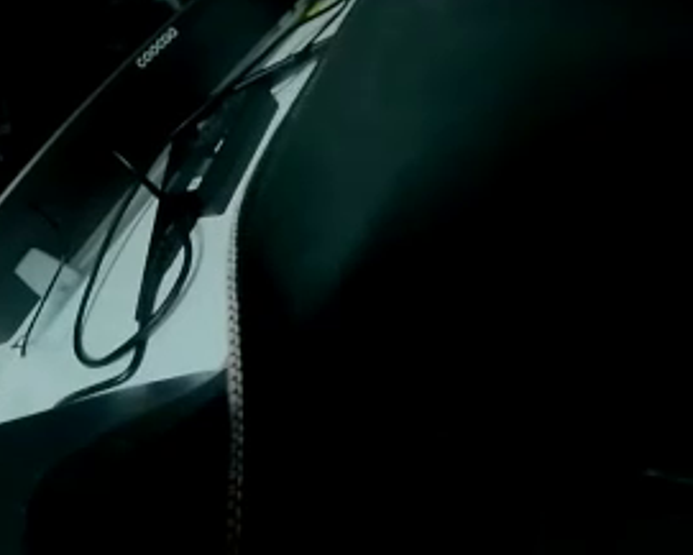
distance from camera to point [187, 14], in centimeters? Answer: I'd say 23.9 centimeters.
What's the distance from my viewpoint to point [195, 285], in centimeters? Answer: I'd estimate 24.0 centimeters.
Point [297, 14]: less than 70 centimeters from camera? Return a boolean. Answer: true
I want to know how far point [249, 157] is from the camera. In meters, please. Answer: Somewhere near 0.286 meters.
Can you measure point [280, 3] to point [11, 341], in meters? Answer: Approximately 0.499 meters.
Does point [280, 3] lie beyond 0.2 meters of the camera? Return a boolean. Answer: true
